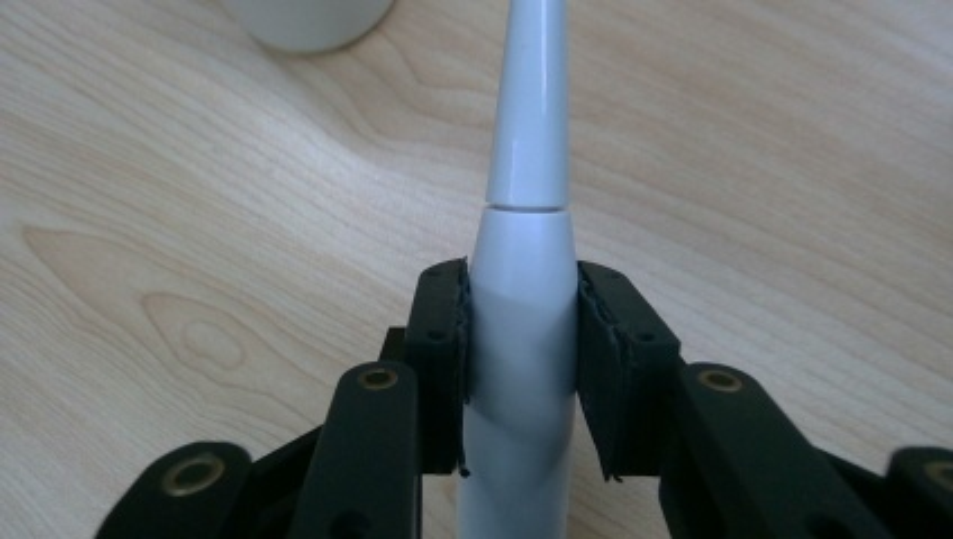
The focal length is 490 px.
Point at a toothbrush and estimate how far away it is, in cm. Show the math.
Pixel: (518, 412)
Edge pixels: (473, 267), (576, 273)
Size in the image = √((576 − 473)² + (273 − 267)²) = 103 px
Real size ≈ 1.9 cm
Distance from the camera = focal length × real size ÷ size in the image = 490 × 1.9 ÷ 103 = 9.0 cm
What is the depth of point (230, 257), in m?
0.17
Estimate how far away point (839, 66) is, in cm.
17.2
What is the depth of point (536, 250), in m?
0.09
